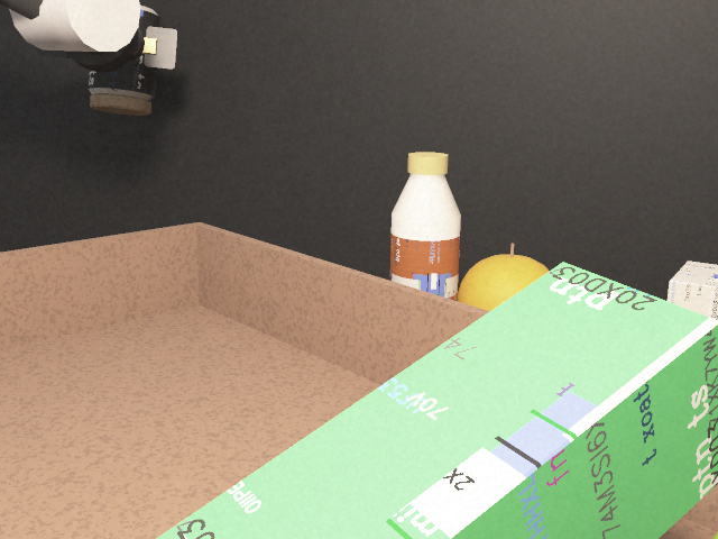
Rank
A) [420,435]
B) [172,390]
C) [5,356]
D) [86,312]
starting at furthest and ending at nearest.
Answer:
[86,312]
[5,356]
[172,390]
[420,435]

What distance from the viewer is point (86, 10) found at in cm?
68.3

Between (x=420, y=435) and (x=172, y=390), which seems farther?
(x=172, y=390)

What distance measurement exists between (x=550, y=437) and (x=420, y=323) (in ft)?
0.955

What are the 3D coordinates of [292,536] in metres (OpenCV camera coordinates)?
(-0.019, 0.077, 0.243)

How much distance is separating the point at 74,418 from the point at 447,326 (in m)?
0.237

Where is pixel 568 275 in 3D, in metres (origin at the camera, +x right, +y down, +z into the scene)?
(0.079, 0.002, 0.317)

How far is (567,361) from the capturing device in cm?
27.6

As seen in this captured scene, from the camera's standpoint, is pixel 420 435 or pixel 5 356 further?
pixel 5 356

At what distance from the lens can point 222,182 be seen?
102.1 cm

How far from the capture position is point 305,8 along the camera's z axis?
934 mm

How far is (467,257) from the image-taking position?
94.4cm

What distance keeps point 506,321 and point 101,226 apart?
88.5cm

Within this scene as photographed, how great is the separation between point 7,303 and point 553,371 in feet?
1.583

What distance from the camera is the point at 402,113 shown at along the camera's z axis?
92.8 centimetres

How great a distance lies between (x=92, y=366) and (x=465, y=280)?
0.924 ft

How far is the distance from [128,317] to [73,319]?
4.7cm

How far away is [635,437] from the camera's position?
0.869 feet

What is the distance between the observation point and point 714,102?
2.699 feet

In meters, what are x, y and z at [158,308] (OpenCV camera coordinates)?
(-0.171, 0.033, 0.718)

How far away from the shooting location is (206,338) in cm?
66.2

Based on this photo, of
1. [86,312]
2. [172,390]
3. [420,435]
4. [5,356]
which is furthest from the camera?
[86,312]

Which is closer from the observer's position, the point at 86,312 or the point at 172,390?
the point at 172,390
